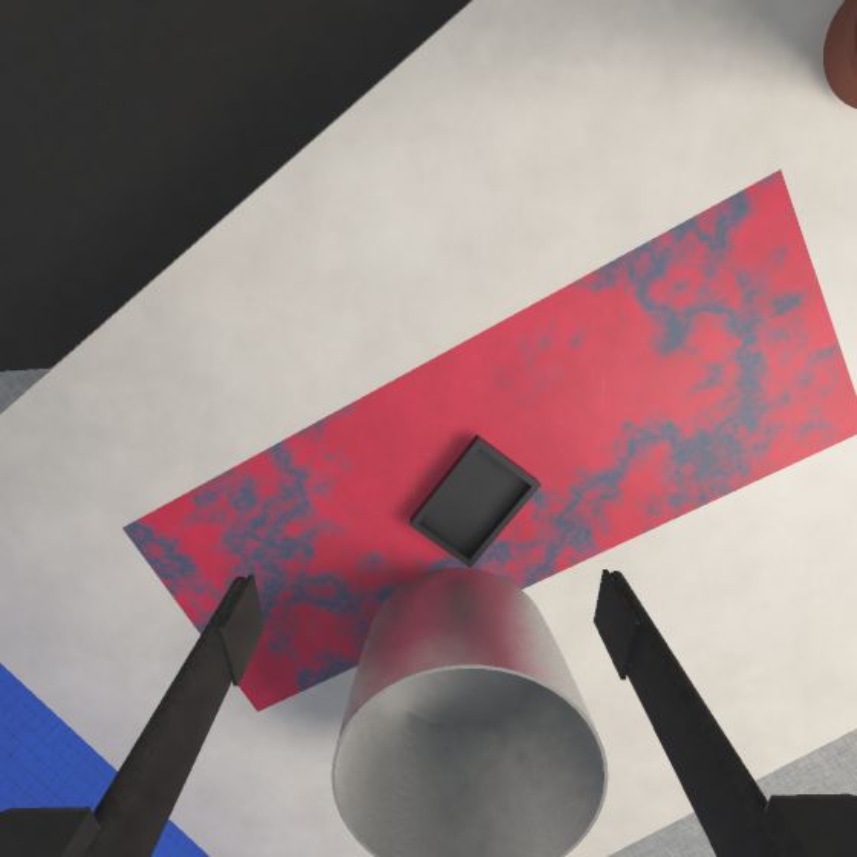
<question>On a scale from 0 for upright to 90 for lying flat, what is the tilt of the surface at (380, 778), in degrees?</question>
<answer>2°</answer>
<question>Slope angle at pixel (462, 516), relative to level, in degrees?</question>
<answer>0°</answer>
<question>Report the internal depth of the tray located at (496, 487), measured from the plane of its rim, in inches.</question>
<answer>0.5 inches</answer>
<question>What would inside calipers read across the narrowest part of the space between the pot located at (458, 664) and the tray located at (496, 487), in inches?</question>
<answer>0.3 inches</answer>
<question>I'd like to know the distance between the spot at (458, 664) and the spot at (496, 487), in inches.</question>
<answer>6.1 inches</answer>
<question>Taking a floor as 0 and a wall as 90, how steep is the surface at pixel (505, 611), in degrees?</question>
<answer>87°</answer>
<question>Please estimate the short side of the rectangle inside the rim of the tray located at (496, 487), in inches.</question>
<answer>2.3 inches</answer>
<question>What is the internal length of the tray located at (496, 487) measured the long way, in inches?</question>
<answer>3.6 inches</answer>
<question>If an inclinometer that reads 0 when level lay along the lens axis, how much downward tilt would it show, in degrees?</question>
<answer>78°</answer>
